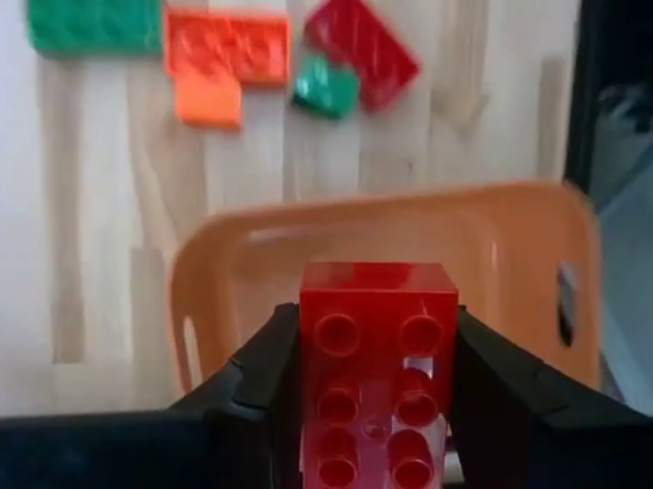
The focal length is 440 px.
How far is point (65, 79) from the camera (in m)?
0.235
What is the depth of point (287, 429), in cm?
7.1
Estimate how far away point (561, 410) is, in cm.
5.9
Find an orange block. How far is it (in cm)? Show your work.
Pixel: (206, 88)
Opposite edges: (176, 97), (240, 100)
Size in pixels = √((240 − 176)² + (100 − 97)²) = 64 px
True size ≈ 3.1 cm
Distance from the camera = focal length × true size ÷ size in pixels = 440 × 3.1 ÷ 64 = 21.3 cm
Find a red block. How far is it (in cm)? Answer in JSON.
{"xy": [378, 307], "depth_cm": 8.5}
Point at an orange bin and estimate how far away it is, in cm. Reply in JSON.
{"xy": [505, 232], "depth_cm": 27.2}
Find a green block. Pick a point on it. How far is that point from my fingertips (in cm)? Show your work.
Where the fingertips would meet: pixel (376, 326), depth ≈ 11.0 cm
Green block: pixel (76, 26), depth ≈ 21.5 cm
Ahead = object depth − fingertip depth = 21.5 − 11.0 = 10.5 cm
Right of the fingertips ≈ -13.8 cm
Down from the fingertips ≈ -12.9 cm
Distance = √(ahead² + right² + down²) = √(10.5² + (-13.8)² + (-12.9)²) = 21.6 cm
